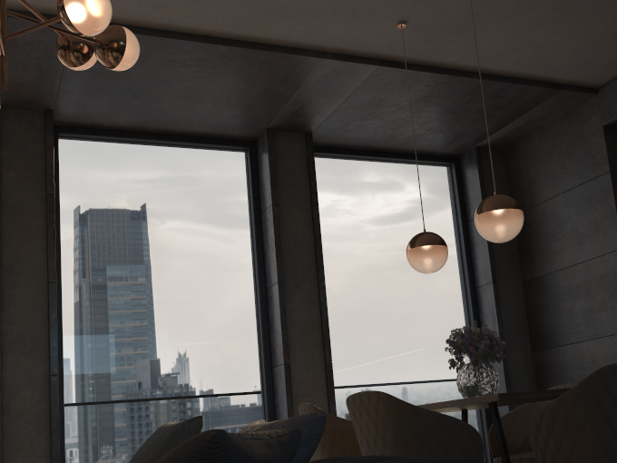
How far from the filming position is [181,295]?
232 inches

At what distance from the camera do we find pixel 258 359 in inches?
236

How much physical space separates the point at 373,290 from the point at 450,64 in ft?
6.48

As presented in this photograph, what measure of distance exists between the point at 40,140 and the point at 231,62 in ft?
4.80

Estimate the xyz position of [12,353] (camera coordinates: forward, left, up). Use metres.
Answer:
(5.11, 1.86, -0.77)

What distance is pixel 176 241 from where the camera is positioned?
600 centimetres

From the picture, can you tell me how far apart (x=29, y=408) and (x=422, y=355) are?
3.06m

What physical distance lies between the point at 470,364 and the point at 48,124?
10.9 ft

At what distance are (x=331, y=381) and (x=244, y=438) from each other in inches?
160

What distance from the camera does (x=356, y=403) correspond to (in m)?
3.41

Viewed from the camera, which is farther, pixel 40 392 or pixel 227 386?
pixel 227 386

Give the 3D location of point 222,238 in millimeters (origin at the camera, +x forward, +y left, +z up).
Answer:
(6142, 649, -55)

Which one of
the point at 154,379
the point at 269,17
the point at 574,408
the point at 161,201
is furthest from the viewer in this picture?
the point at 161,201

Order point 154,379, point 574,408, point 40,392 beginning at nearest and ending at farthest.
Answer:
point 574,408
point 40,392
point 154,379

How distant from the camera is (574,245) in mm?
6191

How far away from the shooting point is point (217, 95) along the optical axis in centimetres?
558

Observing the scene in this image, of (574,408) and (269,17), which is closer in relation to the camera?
(574,408)

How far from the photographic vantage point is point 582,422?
115 inches

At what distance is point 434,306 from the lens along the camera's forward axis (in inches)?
264

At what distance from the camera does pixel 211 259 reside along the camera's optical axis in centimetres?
606

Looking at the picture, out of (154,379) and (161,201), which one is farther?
(161,201)

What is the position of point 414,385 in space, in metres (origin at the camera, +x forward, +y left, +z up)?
(6.43, -0.86, -1.25)

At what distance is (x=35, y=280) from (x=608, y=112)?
422cm
